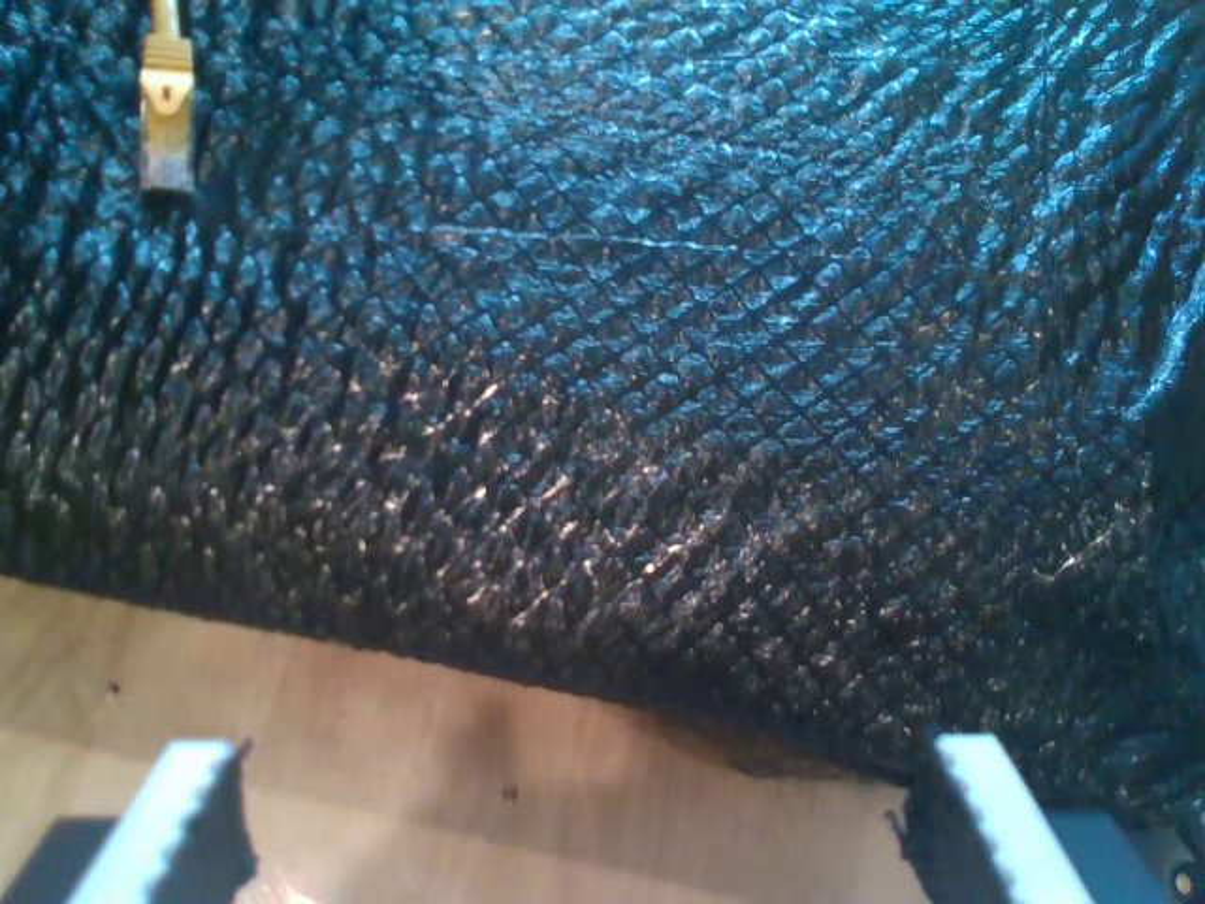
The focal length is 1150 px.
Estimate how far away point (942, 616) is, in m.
0.247
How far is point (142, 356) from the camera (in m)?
0.252
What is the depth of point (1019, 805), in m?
0.111
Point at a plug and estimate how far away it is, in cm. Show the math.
Pixel: (164, 117)
Endpoints: (140, 97), (192, 97)
Span in pixels = 192 − 140 = 52 px
Real span ≈ 1.2 cm
Distance from the camera = focal length × real span / span in pixels = 1150 × 1.2 / 52 = 26.5 cm
